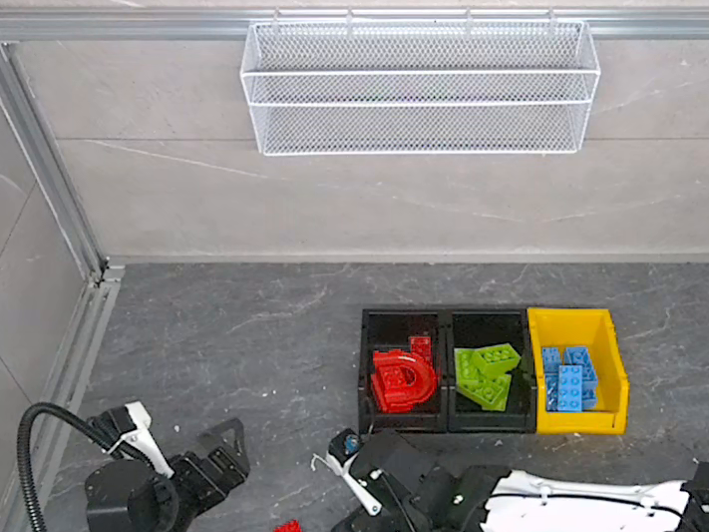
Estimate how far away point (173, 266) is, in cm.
123.3
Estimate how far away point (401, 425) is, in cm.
99.2
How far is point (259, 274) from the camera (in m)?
1.216
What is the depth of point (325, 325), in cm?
114.4
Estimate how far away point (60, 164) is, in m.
1.110
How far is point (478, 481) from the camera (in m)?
0.669
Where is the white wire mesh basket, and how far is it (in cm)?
(522, 92), 90.3 cm
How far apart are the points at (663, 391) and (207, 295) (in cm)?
72.7
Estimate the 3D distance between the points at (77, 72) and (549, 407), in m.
0.798
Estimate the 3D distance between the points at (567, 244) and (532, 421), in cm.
39.0
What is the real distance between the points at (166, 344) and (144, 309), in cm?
8.7
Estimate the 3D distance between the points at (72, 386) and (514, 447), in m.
0.665
